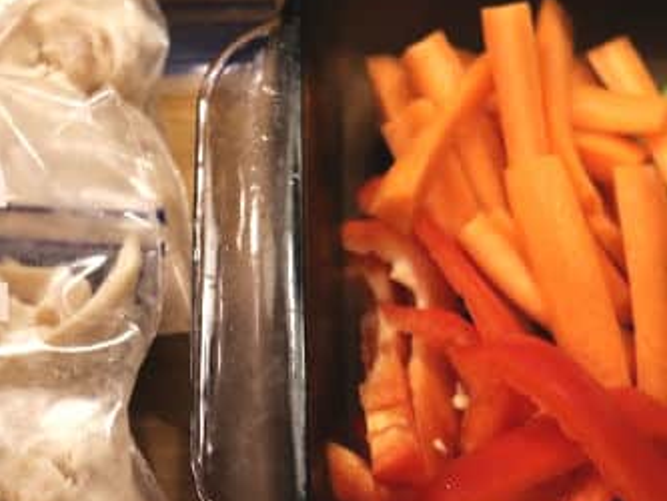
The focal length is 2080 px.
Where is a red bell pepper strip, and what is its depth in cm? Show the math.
Pixel: (421, 353)
Opposite edges: (383, 223), (449, 453)
Span in pixels = sqrt((449 - 383)^2 + (453 - 223)^2) = 239 px
Actual span ≈ 5.3 cm
Distance = focal length * actual span / span in pixels = 2080 * 5.3 / 239 = 46.1 cm
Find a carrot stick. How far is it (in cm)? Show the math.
Pixel: (649, 279)
Opposite edges: (637, 165), (665, 403)
Span in pixels = sqrt((665 - 637)^2 + (403 - 165)^2) = 240 px
Actual span ≈ 5.3 cm
Distance = focal length * actual span / span in pixels = 2080 * 5.3 / 240 = 45.9 cm
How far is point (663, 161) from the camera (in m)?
0.49
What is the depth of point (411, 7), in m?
0.51
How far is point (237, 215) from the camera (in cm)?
45.8
